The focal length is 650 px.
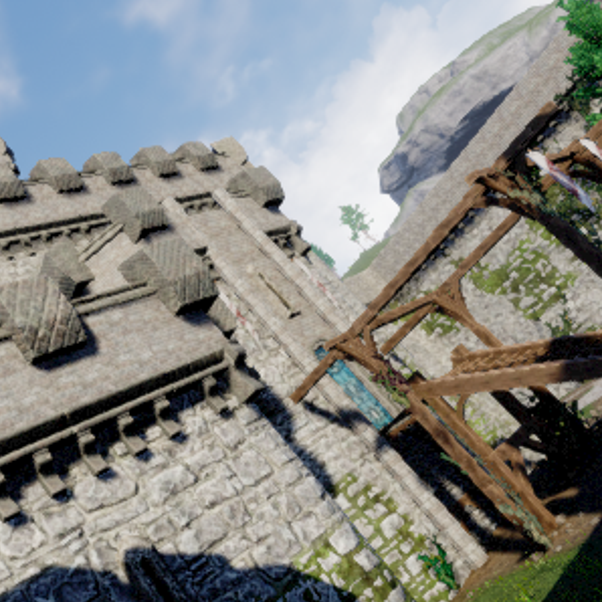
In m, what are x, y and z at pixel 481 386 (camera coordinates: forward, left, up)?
(19.52, -4.94, -2.54)

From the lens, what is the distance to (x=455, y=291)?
956 inches

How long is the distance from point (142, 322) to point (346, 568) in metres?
7.02

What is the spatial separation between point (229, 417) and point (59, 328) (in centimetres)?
442

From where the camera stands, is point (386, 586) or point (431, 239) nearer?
point (386, 586)

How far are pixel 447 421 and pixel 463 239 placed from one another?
29085 mm

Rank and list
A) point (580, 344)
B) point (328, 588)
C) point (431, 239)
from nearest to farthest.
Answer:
1. point (328, 588)
2. point (431, 239)
3. point (580, 344)

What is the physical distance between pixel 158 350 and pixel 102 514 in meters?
4.13

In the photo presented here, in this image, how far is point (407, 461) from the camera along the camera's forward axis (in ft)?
75.2

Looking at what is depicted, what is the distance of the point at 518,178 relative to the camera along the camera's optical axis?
16403 mm

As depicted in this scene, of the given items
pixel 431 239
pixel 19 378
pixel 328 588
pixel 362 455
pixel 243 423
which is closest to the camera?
pixel 19 378

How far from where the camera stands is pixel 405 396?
1933 cm

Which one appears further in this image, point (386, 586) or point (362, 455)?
point (362, 455)

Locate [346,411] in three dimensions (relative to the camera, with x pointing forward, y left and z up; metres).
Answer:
(22.47, -1.41, -3.83)

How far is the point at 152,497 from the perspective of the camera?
12225mm

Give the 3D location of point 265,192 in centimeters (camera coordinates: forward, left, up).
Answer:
(2853, 172, 453)

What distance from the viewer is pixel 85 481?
11.7m

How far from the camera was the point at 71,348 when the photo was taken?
1288cm

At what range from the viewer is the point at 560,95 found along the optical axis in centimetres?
4208

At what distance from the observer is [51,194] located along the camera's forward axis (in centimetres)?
2770

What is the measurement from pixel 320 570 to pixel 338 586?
0.48m

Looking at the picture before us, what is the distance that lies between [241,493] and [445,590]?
971cm

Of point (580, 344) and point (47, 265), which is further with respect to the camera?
point (47, 265)
